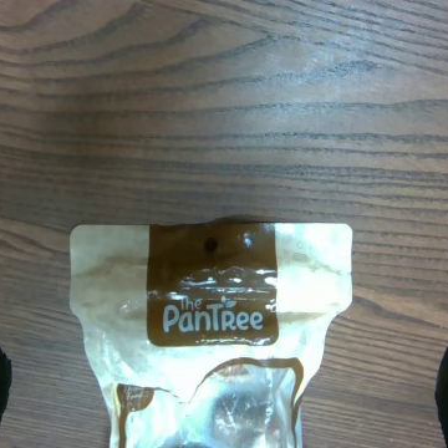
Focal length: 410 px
In this image, how far are the gripper's fingertips from the beige PanTree pouch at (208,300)?
Options: 14.0 inches | 4.7 inches | 8.1 inches
=> 4.7 inches
